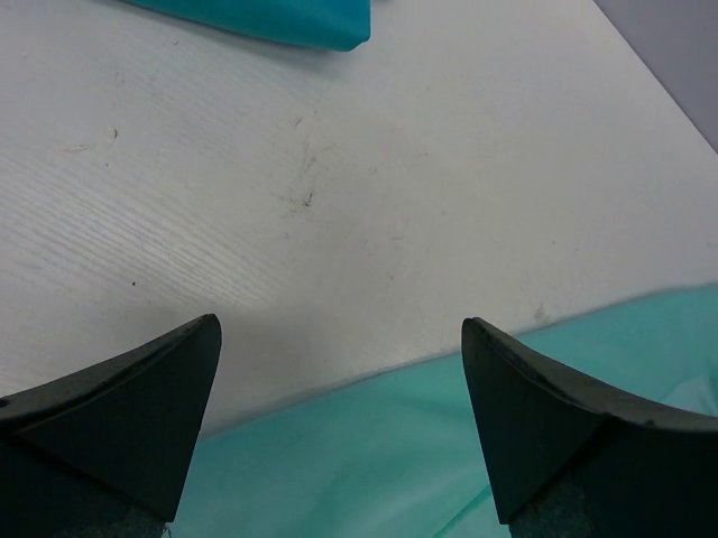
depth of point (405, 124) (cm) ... 27.3
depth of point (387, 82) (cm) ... 26.8
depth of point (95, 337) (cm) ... 19.5
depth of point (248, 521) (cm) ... 21.6
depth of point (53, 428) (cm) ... 6.8
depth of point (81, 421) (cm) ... 7.5
